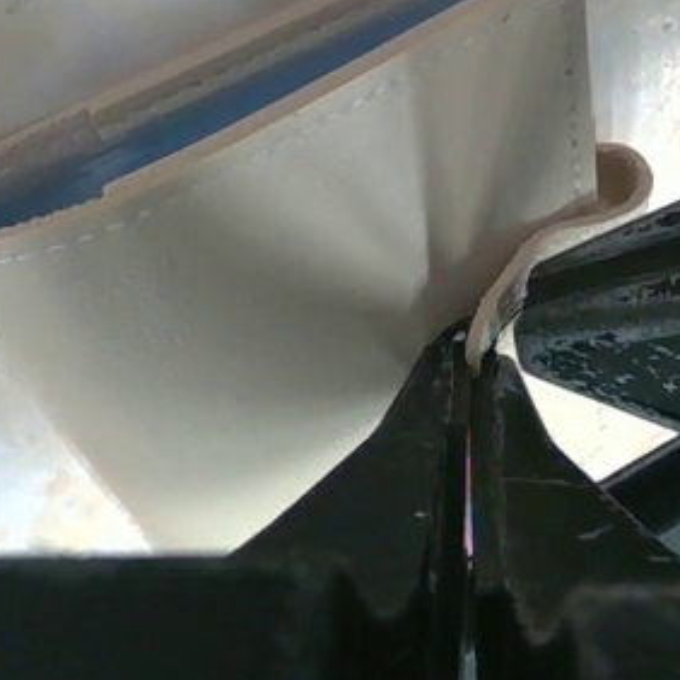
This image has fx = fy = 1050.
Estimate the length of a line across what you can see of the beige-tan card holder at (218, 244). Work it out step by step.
True size ≈ 7.9 cm
Opposite edges: (37, 394), (584, 33)
Size in the image = √((584 − 37)² + (394 − 33)²) = 655 px
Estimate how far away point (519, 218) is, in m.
0.14
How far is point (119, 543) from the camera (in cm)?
16.1
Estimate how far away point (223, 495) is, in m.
0.14
